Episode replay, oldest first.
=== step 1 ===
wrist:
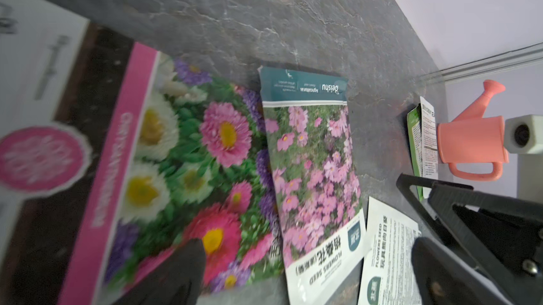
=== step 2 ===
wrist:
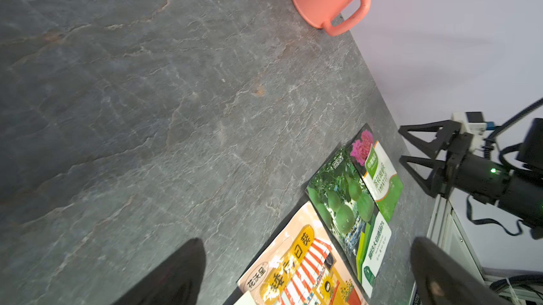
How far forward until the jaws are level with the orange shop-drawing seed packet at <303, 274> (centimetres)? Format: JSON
{"value_cm": 8.9}
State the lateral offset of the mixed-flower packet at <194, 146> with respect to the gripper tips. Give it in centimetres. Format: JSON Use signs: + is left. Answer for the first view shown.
{"left_cm": 6.1}
